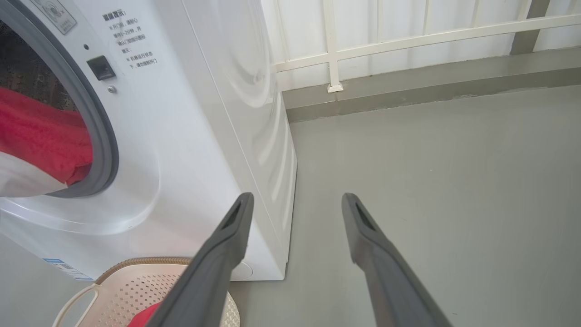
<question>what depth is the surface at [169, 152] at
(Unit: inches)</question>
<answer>Roughly 10 in.</answer>
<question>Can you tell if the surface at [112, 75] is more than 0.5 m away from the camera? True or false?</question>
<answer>false</answer>
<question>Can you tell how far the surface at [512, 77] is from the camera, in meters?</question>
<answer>0.84 m from the camera.</answer>
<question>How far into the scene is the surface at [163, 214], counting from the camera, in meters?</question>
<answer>The depth is 0.34 m.</answer>
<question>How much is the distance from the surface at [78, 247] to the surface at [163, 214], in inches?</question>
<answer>Around 11 in.</answer>
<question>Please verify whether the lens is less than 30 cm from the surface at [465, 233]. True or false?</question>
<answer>false</answer>
